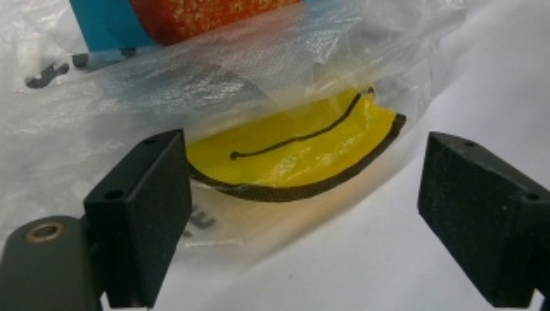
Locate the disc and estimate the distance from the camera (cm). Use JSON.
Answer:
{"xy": [294, 144], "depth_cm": 15.0}

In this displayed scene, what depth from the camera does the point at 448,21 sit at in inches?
7.69

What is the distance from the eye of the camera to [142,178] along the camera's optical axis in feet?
0.253

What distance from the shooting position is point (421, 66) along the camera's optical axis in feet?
0.757

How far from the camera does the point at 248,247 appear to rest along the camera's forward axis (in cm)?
15.3

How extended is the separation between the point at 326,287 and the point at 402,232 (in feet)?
0.143

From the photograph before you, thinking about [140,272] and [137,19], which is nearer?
[140,272]

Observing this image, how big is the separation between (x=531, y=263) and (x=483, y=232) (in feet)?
0.033

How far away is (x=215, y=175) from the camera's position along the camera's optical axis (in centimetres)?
14.2

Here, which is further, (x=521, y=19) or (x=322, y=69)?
(x=521, y=19)

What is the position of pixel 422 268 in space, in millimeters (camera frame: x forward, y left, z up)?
(152, -61, -47)

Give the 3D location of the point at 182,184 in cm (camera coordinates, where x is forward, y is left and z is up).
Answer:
(9.9, 2.4, -0.8)

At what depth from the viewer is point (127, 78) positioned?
0.137m

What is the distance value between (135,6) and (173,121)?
0.049 metres

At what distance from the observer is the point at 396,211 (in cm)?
16.8

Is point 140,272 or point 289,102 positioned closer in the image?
point 140,272

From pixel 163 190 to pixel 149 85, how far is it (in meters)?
0.063

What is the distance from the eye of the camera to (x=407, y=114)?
204 mm
